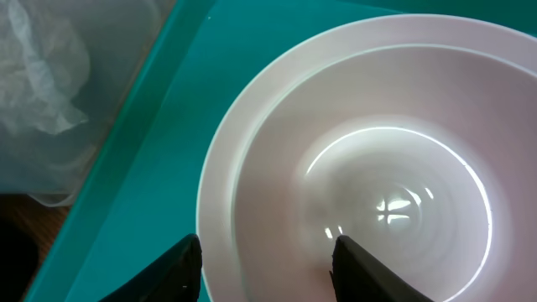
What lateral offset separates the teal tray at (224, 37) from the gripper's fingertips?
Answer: Measured left/right from the fingertips, the teal tray sits 0.030 metres to the left.
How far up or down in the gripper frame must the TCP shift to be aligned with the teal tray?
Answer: To bring the jaws onto the teal tray vertically in the wrist view, the gripper should travel 0.064 metres up.
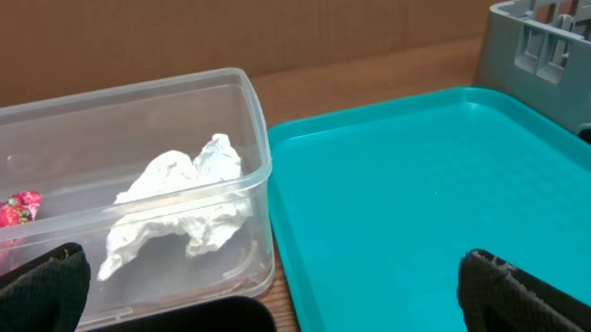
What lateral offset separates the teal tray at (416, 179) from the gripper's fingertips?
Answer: Measured left/right from the fingertips, the teal tray sits 0.133 metres to the right.
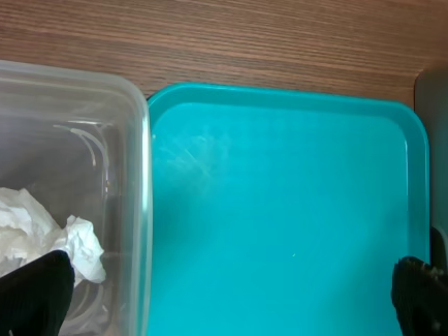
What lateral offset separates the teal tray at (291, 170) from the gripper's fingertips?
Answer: Measured left/right from the fingertips, the teal tray sits 0.055 metres to the right.
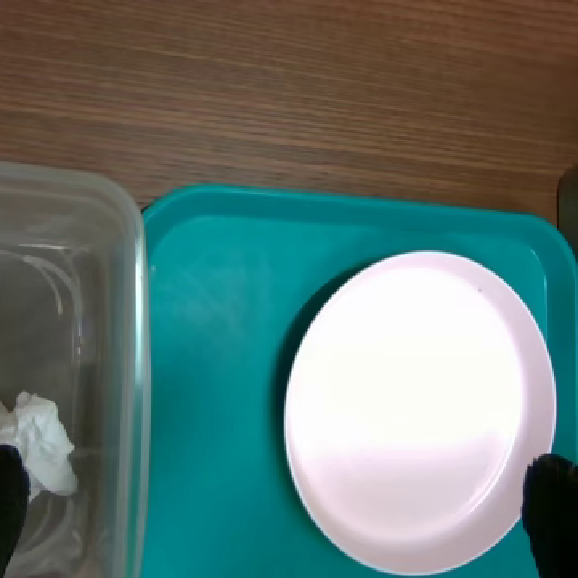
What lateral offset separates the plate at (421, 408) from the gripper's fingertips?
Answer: Measured left/right from the fingertips, the plate at (421, 408) sits 0.090 metres to the right.
